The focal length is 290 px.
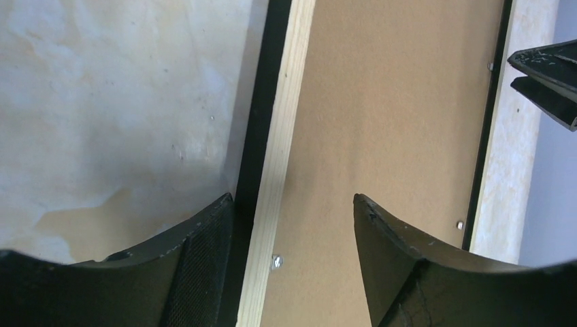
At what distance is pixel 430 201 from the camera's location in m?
0.289

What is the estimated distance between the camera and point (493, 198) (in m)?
0.462

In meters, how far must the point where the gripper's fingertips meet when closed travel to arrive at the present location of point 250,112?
0.051

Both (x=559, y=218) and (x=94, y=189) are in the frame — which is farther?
(x=559, y=218)

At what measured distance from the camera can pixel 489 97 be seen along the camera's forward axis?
14.33 inches

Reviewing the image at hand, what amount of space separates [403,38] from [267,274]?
19.8 cm

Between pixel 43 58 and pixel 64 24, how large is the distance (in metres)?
0.014

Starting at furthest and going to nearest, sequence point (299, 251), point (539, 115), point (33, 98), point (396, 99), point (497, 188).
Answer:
point (539, 115)
point (497, 188)
point (396, 99)
point (299, 251)
point (33, 98)

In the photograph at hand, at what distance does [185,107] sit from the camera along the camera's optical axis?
5.25 inches

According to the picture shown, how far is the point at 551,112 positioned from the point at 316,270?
342 millimetres

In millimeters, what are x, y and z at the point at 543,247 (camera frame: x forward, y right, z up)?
(650, 559, -188)

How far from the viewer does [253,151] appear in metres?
0.152

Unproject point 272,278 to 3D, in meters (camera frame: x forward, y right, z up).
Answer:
(0.169, -0.012, -0.066)

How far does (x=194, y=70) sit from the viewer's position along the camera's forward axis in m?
0.134

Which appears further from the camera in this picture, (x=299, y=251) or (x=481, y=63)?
(x=481, y=63)

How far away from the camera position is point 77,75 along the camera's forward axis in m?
0.107

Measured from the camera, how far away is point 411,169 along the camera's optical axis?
0.850 feet

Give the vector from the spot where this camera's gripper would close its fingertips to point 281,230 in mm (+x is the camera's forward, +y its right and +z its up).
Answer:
(20, -7, -19)

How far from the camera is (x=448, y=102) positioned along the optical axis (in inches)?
11.39

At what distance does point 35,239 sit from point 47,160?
0.029 metres

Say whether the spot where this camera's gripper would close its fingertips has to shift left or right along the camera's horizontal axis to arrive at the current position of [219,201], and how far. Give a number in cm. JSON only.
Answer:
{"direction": "left", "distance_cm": 3.3}

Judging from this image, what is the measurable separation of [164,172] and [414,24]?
0.219 meters

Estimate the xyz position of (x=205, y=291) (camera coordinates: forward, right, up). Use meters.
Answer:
(0.103, -0.031, -0.045)

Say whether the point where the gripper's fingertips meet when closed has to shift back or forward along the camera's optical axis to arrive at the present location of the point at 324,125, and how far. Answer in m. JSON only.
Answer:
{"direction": "forward", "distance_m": 0.033}

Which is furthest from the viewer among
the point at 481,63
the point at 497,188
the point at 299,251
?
the point at 497,188

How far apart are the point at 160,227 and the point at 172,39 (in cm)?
8.3

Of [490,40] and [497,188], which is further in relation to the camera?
[497,188]
